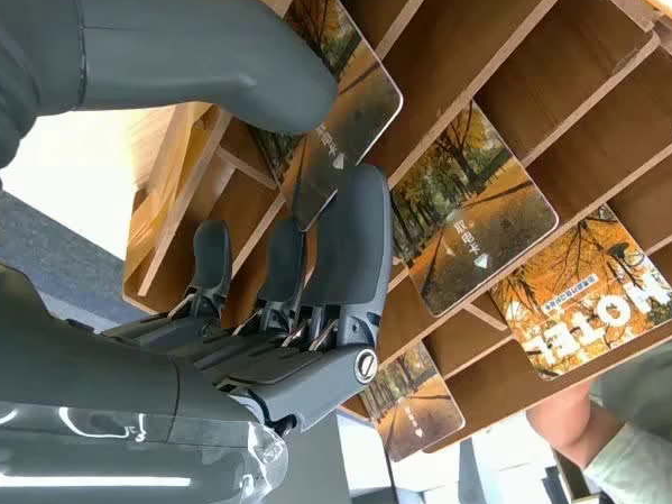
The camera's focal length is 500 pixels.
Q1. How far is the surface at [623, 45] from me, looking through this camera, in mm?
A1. 116 millimetres

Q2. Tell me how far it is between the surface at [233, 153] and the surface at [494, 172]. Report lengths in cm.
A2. 8.1 centimetres

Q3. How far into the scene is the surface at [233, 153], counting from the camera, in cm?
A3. 16.3 centimetres

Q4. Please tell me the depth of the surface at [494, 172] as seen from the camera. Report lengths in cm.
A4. 14.3 centimetres

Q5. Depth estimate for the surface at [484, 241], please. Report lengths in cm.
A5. 14.7 centimetres

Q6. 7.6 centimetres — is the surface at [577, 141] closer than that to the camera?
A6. No

